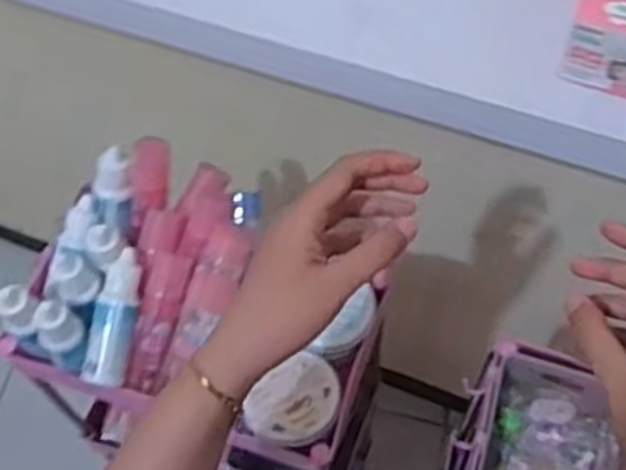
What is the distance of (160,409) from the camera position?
0.468 m

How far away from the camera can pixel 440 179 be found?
1037mm

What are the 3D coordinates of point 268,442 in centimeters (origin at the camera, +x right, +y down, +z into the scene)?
(-3.6, 16.6, 71.2)

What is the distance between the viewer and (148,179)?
0.770 m

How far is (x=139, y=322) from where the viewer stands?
0.748 meters

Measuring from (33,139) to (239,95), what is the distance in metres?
0.879

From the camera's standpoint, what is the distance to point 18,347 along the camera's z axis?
0.745 metres

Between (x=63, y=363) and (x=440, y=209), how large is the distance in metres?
0.494

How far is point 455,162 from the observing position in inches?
40.21

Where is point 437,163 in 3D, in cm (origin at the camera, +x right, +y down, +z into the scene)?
(14.4, -8.2, 103.3)

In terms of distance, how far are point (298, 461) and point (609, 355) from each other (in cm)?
34.0

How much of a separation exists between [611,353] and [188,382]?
0.219 metres

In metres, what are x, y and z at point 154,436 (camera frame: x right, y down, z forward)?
(-0.082, 0.105, 0.464)

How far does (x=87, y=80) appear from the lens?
1.807 meters

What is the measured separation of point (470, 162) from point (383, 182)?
51.6 cm

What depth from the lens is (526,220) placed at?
1.000m

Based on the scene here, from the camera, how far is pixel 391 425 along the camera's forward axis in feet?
4.934

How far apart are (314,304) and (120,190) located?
1.204ft
